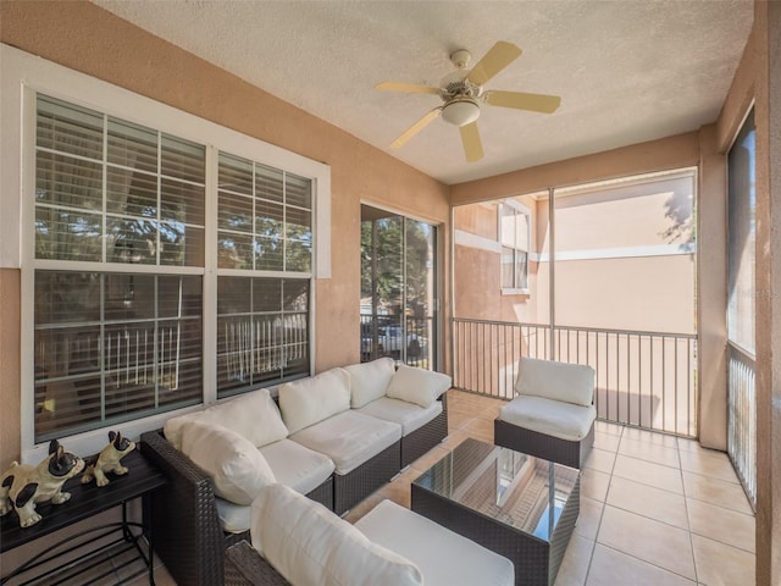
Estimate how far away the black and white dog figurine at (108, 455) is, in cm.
165.1
